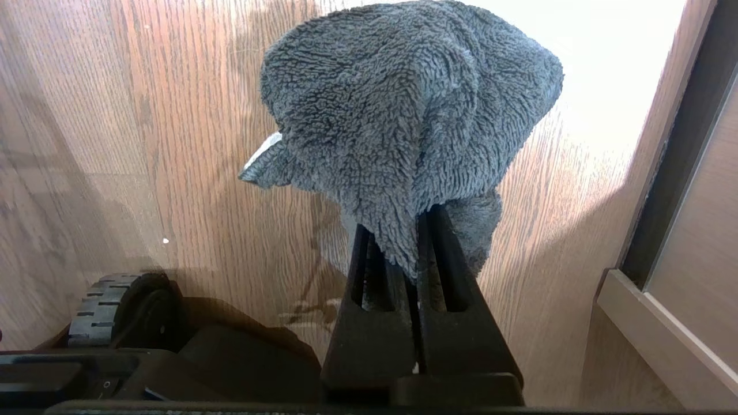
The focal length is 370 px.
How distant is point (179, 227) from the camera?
49.8 cm

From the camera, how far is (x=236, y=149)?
45.5 centimetres

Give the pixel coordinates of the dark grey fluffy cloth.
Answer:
[403, 104]

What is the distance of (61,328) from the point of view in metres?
0.573

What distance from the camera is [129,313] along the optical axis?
43.6cm

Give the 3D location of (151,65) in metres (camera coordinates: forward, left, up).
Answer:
(0.417, 0.242, 0.157)

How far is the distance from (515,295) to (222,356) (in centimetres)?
41.6

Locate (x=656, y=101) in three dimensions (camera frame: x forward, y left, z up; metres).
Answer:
(0.436, -0.354, 0.125)

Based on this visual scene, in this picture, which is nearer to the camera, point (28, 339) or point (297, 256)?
point (297, 256)

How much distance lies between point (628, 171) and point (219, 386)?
1.813ft

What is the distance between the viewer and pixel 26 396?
0.316 meters

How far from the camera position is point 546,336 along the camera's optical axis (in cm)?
58.1

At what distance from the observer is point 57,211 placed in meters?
0.491

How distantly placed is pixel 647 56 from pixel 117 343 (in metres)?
0.684

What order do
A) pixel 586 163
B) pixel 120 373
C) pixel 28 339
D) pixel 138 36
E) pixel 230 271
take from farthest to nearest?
1. pixel 28 339
2. pixel 230 271
3. pixel 586 163
4. pixel 138 36
5. pixel 120 373

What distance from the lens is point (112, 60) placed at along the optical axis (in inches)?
16.32

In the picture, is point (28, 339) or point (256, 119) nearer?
point (256, 119)

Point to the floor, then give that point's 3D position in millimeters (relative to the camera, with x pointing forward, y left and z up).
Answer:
(172, 144), at (453, 236, 74)

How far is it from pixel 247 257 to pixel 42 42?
335 mm
